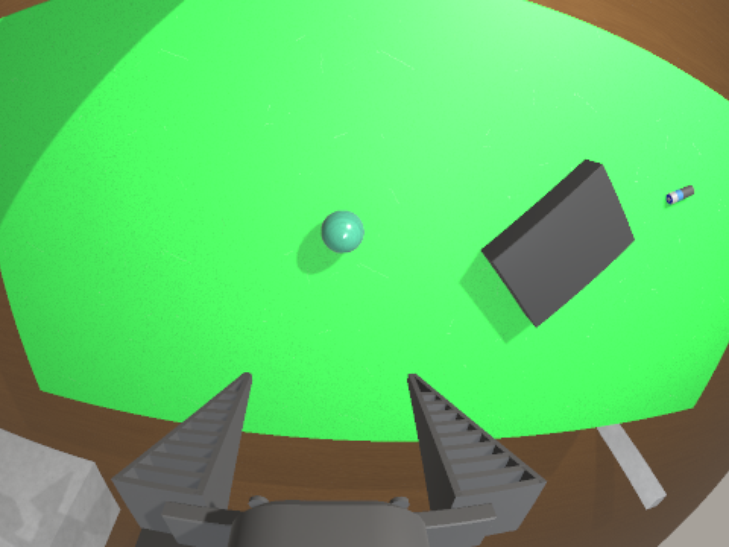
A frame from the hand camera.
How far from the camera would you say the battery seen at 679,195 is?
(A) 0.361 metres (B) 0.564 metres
A
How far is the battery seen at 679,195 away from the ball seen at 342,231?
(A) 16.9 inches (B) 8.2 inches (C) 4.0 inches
A
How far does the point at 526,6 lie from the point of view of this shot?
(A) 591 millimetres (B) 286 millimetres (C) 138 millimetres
B
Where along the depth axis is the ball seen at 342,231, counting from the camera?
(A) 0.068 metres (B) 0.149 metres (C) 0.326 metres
C
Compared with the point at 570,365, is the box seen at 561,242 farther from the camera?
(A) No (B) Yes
A
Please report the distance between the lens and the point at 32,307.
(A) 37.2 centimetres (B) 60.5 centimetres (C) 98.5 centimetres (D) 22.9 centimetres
A
